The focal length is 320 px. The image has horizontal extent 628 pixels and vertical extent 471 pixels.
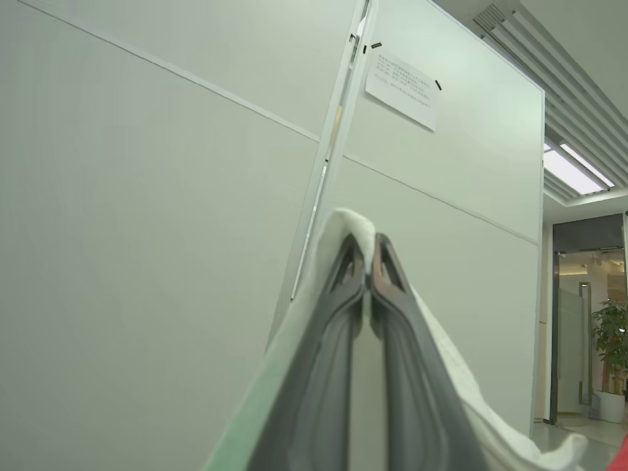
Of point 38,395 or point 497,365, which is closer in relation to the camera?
point 38,395

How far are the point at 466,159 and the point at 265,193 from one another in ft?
2.335

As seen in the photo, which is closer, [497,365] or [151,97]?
[151,97]

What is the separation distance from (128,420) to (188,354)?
0.487 ft

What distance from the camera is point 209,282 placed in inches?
27.08

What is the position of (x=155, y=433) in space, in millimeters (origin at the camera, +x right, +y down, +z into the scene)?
(-302, 379, 642)

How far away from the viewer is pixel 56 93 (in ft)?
1.948

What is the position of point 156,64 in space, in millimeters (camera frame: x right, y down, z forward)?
(-319, -349, 662)

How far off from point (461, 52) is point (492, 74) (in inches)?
6.27

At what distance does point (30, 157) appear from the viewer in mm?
574

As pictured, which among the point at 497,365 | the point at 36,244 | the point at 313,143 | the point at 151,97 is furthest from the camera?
the point at 497,365

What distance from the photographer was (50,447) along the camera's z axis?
0.579 meters

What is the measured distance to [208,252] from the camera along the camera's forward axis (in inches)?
27.10

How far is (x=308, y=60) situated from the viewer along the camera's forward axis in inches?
31.75

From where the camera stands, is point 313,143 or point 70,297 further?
point 313,143

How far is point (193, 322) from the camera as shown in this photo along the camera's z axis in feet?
2.217

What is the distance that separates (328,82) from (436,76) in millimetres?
439

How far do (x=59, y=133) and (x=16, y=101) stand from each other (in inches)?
3.19

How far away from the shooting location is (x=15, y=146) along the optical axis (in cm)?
56.6

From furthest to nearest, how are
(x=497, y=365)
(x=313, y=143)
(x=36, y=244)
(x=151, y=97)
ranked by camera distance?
(x=497, y=365) → (x=313, y=143) → (x=151, y=97) → (x=36, y=244)

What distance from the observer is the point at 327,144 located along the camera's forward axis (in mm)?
818

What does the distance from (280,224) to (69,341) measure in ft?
1.447

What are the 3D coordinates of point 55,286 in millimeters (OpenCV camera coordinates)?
(-442, 87, 586)
